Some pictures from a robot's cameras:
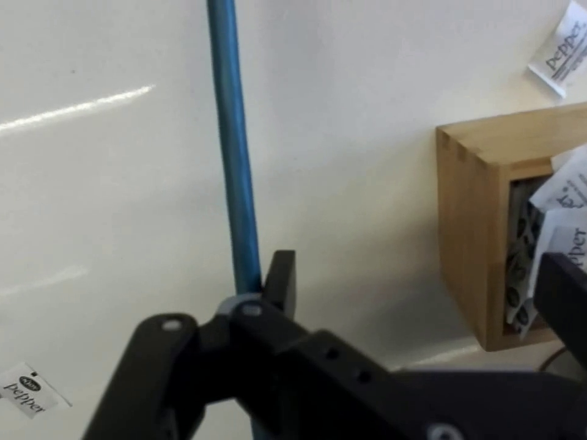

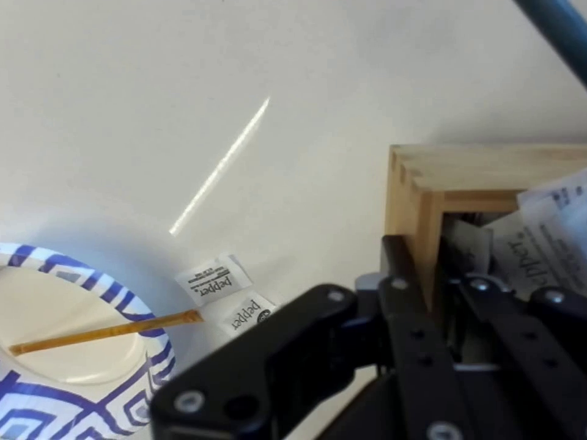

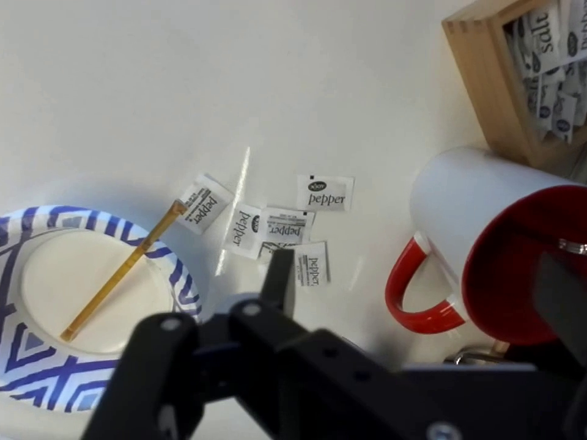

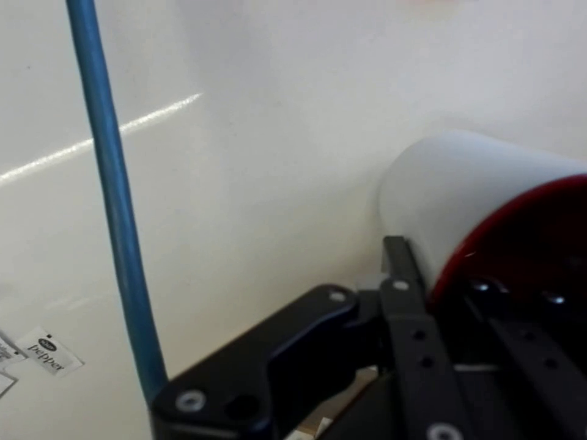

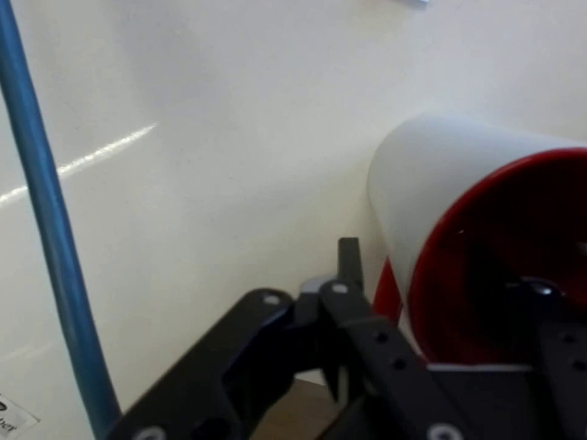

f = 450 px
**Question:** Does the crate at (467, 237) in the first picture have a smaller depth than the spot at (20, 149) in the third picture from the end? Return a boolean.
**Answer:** true

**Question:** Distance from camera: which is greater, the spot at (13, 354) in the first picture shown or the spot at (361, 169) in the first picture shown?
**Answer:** the spot at (13, 354) in the first picture shown

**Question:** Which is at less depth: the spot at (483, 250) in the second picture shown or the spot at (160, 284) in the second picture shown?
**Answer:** the spot at (483, 250) in the second picture shown

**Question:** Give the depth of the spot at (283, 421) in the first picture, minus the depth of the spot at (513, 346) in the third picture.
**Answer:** -10.4 in

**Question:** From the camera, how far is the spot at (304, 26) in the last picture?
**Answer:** 8.1 in

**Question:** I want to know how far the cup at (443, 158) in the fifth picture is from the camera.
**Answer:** 6.0 in

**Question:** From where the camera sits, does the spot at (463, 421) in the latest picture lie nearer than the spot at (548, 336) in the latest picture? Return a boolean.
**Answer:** true

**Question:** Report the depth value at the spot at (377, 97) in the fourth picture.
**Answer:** 8.9 in

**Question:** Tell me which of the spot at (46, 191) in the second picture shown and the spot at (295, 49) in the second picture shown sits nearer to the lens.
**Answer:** the spot at (295, 49) in the second picture shown

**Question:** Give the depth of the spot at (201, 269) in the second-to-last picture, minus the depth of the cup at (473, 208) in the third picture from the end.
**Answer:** 2.3 in

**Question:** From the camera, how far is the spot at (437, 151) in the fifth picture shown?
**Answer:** 6.5 in

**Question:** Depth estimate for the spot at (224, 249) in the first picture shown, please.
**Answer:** 9.3 in

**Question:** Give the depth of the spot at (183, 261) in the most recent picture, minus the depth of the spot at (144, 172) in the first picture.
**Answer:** 1.5 in

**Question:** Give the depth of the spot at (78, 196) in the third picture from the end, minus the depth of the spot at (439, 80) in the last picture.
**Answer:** 3.2 in

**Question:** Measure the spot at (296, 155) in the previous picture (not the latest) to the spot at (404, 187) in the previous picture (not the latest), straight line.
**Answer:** 2.9 in

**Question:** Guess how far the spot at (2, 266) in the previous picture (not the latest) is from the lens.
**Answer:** 11.3 in

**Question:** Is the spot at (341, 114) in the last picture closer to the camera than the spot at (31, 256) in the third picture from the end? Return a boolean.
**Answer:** true

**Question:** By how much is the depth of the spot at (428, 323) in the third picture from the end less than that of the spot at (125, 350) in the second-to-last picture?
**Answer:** 2.4 in

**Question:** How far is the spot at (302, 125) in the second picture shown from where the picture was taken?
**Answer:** 8.8 in

